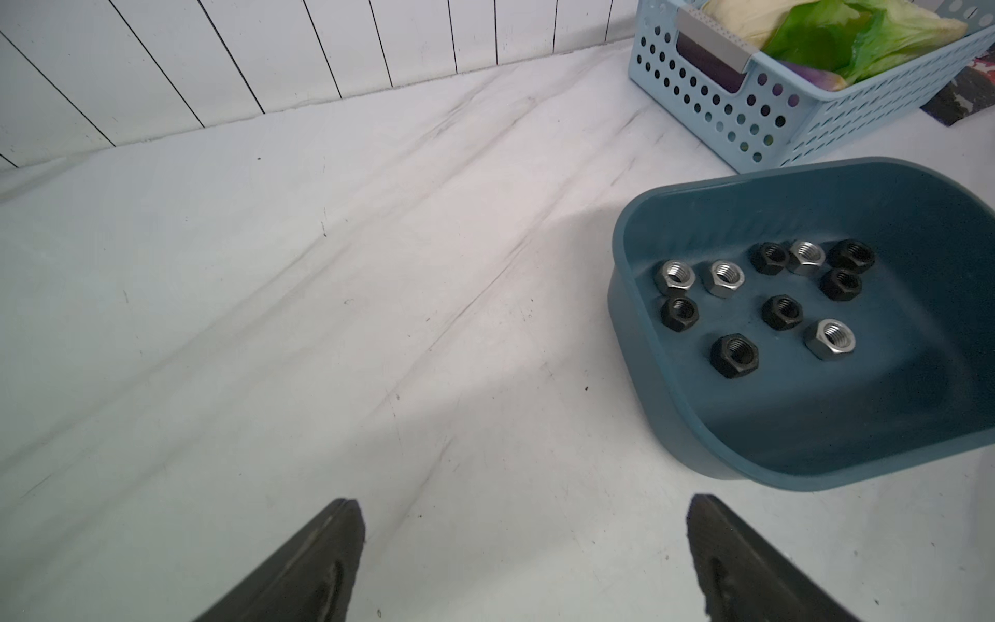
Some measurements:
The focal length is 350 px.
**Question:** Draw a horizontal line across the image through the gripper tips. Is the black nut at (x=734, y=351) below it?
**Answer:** No.

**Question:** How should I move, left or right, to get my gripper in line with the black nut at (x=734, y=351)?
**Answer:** right

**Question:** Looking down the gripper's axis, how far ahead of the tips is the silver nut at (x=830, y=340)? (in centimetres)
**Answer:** 13.7

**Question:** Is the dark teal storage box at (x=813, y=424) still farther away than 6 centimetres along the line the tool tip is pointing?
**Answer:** Yes.

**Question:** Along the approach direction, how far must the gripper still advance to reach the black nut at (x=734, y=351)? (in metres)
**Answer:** 0.127

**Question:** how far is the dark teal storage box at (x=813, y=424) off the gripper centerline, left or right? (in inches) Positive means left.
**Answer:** -7.2

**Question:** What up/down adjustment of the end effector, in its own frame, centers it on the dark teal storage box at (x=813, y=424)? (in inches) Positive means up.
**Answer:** -2.5

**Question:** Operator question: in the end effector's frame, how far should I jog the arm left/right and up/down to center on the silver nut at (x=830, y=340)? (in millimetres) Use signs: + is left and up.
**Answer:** -215, -34

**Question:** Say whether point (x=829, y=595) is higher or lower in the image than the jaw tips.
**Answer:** Lower.

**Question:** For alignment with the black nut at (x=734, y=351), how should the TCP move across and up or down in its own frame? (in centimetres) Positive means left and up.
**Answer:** -14.4, -3.5

